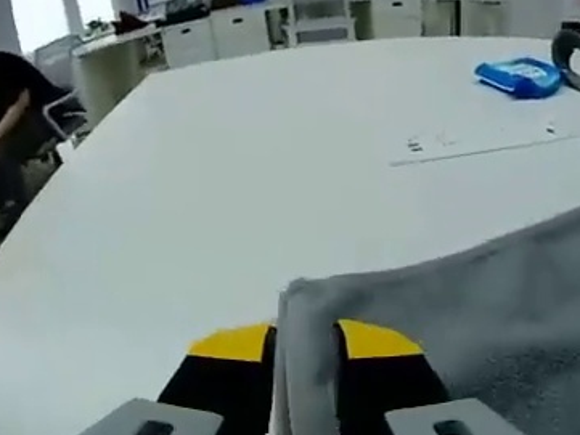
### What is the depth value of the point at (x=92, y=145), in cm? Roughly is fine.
Approximately 49cm

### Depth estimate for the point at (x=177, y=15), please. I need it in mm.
Approximately 2242mm

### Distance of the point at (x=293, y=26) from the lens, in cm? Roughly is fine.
Approximately 220cm

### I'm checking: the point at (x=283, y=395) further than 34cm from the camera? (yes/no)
No

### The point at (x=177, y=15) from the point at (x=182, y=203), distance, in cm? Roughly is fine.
Approximately 259cm

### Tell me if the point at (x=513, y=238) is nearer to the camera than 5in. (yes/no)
No

